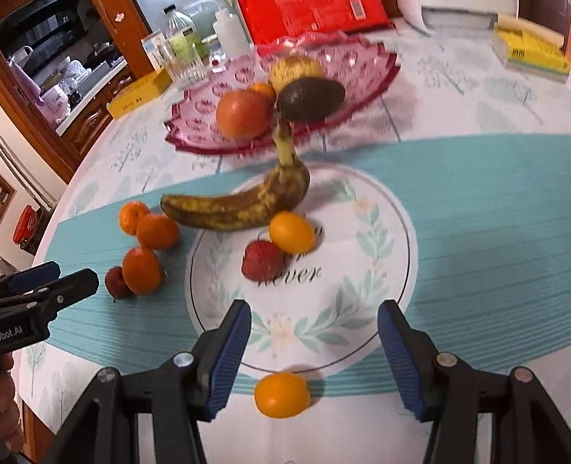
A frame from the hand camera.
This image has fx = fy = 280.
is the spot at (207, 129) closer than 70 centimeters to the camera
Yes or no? yes
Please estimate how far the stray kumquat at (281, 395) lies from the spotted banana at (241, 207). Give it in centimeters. 14.9 centimeters
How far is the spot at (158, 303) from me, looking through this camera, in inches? 9.6 inches
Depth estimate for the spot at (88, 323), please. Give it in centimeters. 26.1 centimeters
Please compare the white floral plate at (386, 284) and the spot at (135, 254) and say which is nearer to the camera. the white floral plate at (386, 284)
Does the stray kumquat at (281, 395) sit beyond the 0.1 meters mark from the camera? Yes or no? yes
